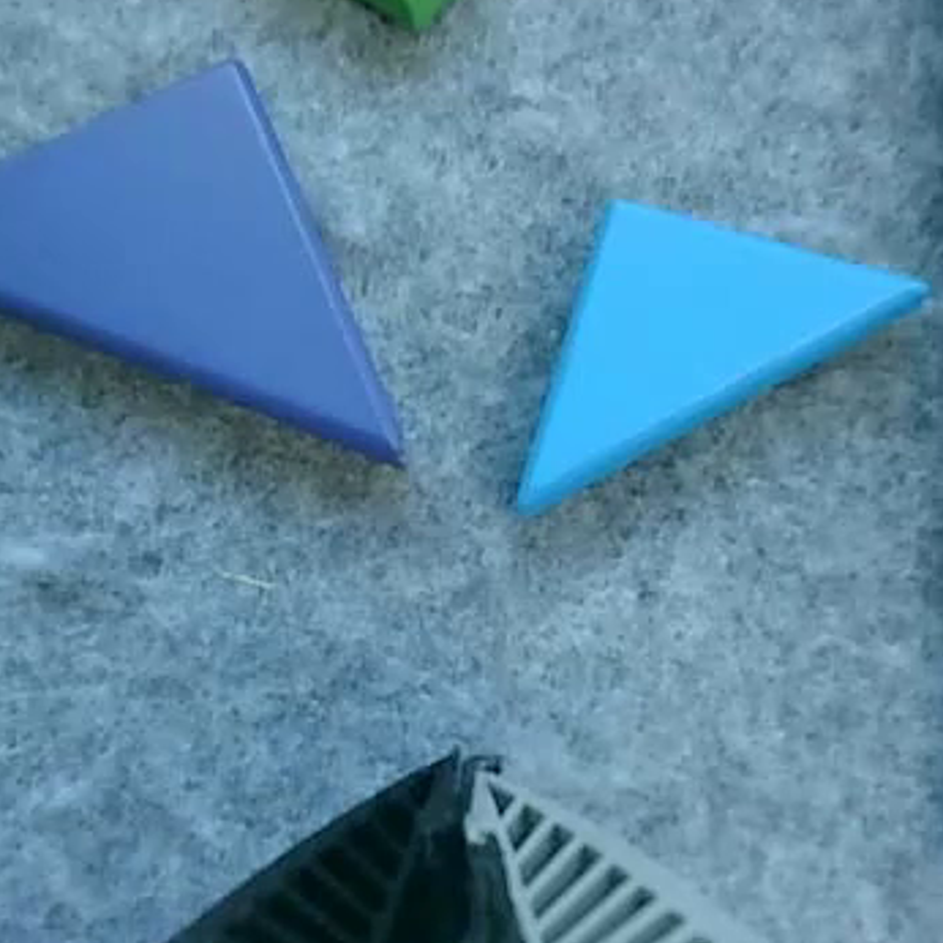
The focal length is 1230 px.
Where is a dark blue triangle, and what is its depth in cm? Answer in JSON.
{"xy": [151, 233], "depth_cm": 13.0}
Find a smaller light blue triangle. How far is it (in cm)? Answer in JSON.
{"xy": [696, 314], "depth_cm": 12.6}
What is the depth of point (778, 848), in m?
0.130
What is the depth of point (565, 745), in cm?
13.2
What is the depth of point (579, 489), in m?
0.134
